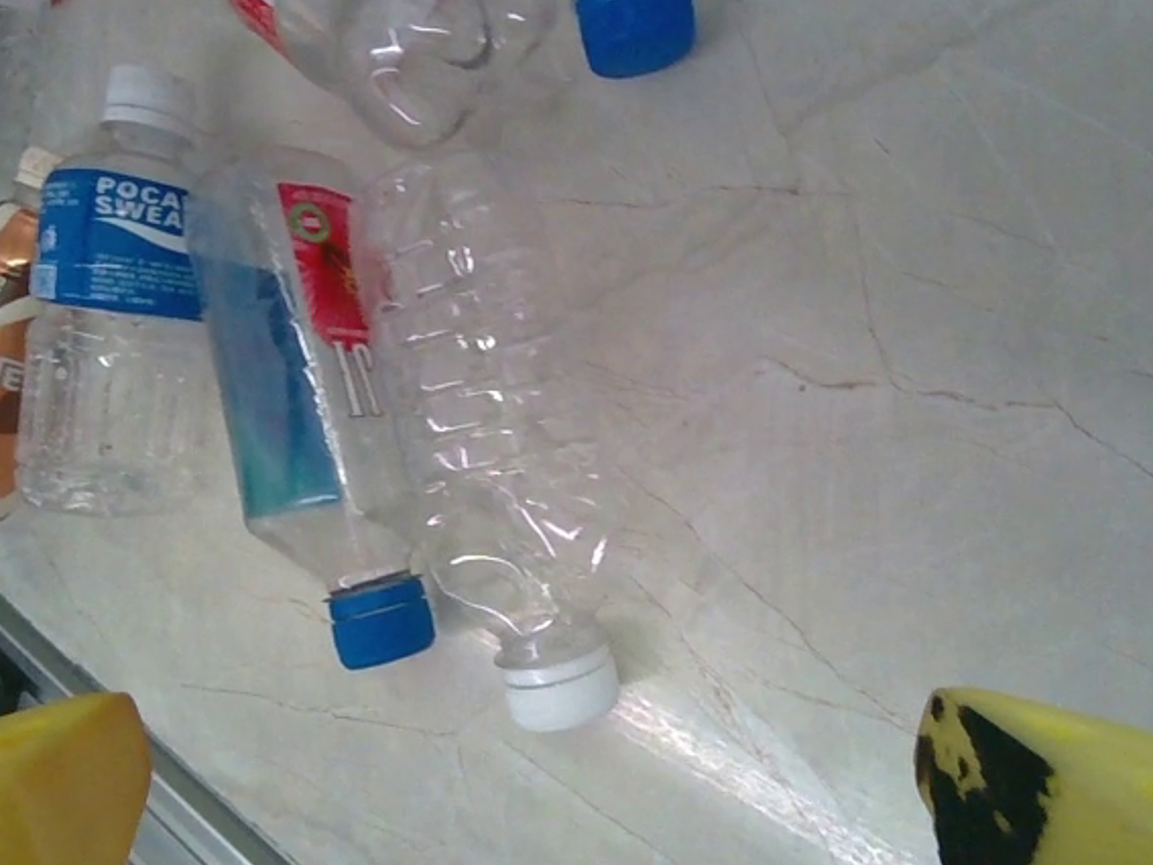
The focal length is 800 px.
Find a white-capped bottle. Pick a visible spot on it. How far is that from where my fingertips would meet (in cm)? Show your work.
Where the fingertips would meet: at (529, 733), depth ≈ 9.3 cm
White-capped bottle: at (116, 363), depth ≈ 27.8 cm
Forward = object depth − fingertip depth = 27.8 − 9.3 = 18.5 cm
Right of the fingertips ≈ -14.1 cm
Down from the fingertips ≈ -5.9 cm
Straight-line distance = √(forward² + right² + down²) = √(18.5² + (-14.1)² + (-5.9)²) = 24.0 cm
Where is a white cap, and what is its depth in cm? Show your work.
Location: (564, 695)
Edges: (508, 705), (617, 680)
Size in pixels = √((617 − 508)² + (705 − 680)²) = 112 px
Physical size ≈ 3.1 cm
Depth = focal length × physical size / size in pixels = 800 × 3.1 / 112 = 22.1 cm
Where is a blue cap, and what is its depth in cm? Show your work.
Location: (633, 7)
Edges: (581, 27), (692, 5)
Size in pixels = √((692 − 581)² + (27 − 5)²) = 113 px
Physical size ≈ 2.9 cm
Depth = focal length × physical size / size in pixels = 800 × 2.9 / 113 = 20.5 cm
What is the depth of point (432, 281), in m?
0.212
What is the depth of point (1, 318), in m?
0.329
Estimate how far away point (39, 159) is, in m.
0.336
